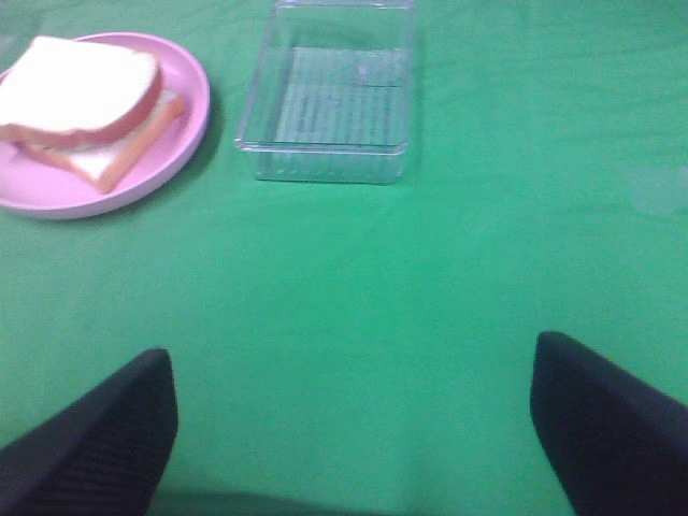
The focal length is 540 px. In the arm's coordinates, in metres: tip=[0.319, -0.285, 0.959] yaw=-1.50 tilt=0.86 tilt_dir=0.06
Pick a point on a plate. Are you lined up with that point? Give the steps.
Plate: at (39, 190)
Spot straight below the gripper: (337, 492)
Error right in the image ≈ -0.243 m
Error up in the image ≈ 0.225 m
Image right, in the arm's axes = (cos(yaw), sin(yaw)) = (cos(-1.50), sin(-1.50)) = (0.071, -0.997)
Image up, in the arm's axes = (-sin(yaw), cos(yaw)) = (0.997, 0.071)
Move = error right × image right + error up × image up = -0.243 × (0.071, -0.997) + 0.225 × (0.997, 0.071) = (0.207, 0.258) m
Target = tip + move = (0.319, -0.285) + (0.207, 0.258) = (0.526, -0.027) m
Length of the move = √(0.207² + 0.258²) = 0.331 m
Lined up (within 0.02 m)? 0.331 ≥ 0.02, so no
